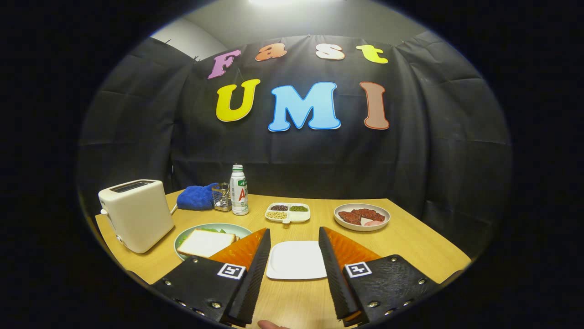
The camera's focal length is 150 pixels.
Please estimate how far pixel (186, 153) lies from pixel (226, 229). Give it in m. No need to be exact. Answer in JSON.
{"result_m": 0.87}
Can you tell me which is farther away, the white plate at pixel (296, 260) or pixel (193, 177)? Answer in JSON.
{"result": "pixel (193, 177)"}
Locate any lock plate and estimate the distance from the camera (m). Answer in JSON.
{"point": null, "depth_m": null}
